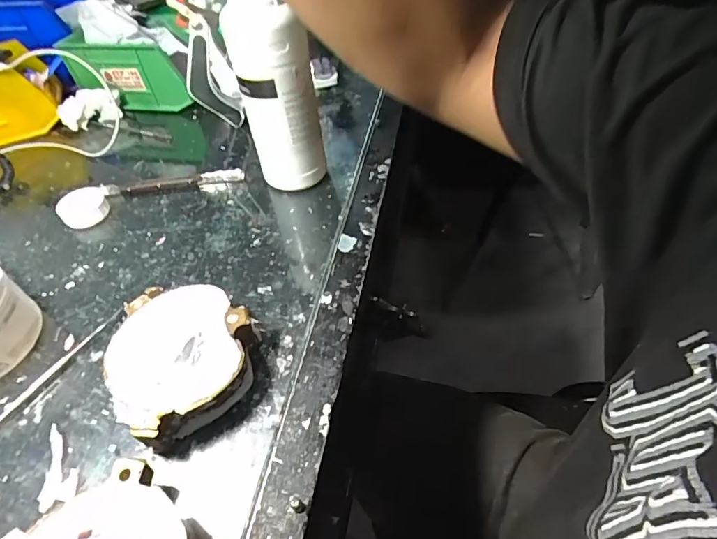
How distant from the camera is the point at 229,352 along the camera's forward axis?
30.6 cm

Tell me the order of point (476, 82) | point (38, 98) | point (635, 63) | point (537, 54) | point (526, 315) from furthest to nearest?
1. point (526, 315)
2. point (38, 98)
3. point (476, 82)
4. point (537, 54)
5. point (635, 63)

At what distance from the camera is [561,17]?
23.0cm

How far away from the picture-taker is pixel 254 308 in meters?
0.37

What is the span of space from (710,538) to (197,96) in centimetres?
55.7

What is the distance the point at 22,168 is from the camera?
54.7 cm

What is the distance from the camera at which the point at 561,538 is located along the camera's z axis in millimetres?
274

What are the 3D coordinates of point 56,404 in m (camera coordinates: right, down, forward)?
(-0.218, 0.097, 0.323)

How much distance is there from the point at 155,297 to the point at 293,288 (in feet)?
0.35

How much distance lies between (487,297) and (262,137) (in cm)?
111.4

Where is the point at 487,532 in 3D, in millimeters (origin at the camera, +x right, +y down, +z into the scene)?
(129, 263, 449)

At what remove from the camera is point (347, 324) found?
34.9 centimetres

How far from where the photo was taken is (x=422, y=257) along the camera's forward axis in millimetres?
1356

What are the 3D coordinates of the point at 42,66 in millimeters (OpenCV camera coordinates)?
(-429, -275, 608)

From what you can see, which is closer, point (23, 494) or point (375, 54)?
point (375, 54)

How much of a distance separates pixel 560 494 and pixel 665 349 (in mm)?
125

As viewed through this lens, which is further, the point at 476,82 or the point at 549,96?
the point at 476,82

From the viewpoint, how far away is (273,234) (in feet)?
1.40

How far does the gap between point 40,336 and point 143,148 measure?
375 mm

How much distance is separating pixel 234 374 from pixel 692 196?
0.28 m

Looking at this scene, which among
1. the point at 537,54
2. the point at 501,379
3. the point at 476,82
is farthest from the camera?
the point at 501,379

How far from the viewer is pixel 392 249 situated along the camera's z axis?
4.391ft

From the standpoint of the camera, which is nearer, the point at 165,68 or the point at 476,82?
the point at 476,82
